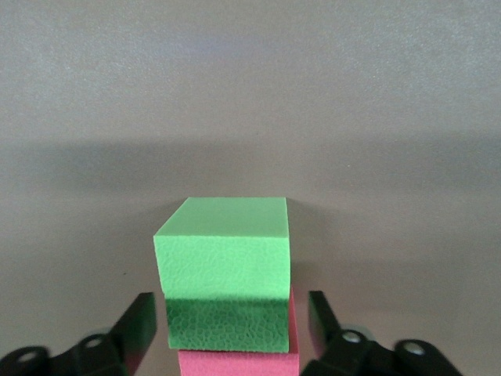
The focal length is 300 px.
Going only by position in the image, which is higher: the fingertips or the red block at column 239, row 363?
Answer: the fingertips
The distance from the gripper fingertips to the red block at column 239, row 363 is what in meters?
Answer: 0.032
